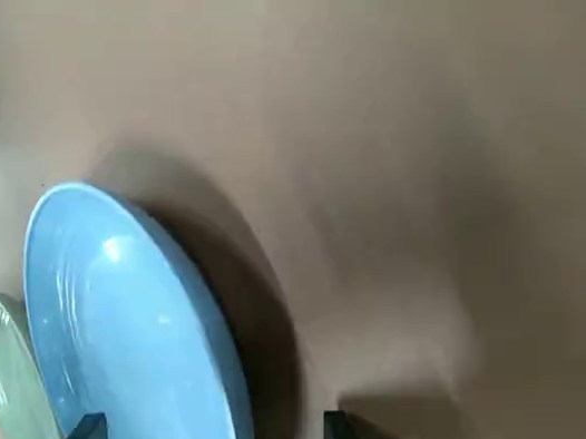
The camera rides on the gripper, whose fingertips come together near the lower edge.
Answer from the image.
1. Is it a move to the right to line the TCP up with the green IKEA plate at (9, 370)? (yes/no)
no
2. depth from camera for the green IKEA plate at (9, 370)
370mm
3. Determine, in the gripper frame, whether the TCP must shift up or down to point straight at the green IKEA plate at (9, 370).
down
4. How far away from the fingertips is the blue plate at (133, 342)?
76mm
